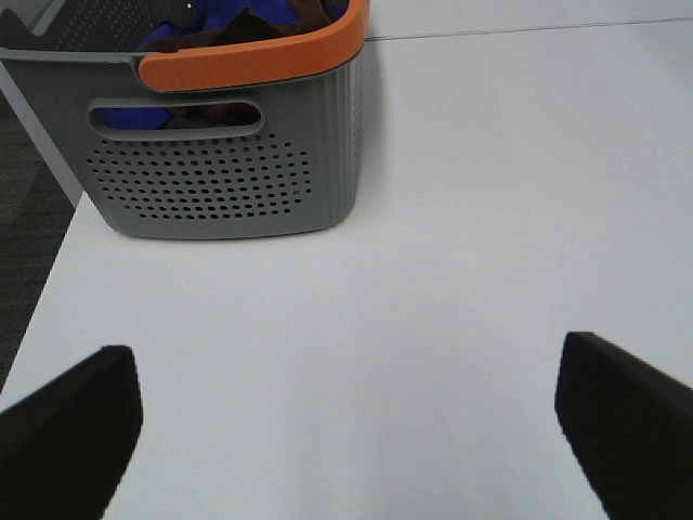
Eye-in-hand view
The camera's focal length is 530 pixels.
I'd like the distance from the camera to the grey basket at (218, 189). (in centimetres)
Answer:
roughly 42.8 cm
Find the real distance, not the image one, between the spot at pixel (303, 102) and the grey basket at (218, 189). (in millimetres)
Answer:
roughly 111 mm
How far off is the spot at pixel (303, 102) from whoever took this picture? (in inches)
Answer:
roughly 14.3 in
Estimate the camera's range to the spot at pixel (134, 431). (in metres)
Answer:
roughly 0.118 m
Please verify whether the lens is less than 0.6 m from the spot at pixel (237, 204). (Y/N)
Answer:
Y
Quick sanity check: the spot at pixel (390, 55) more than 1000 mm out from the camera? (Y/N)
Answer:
N
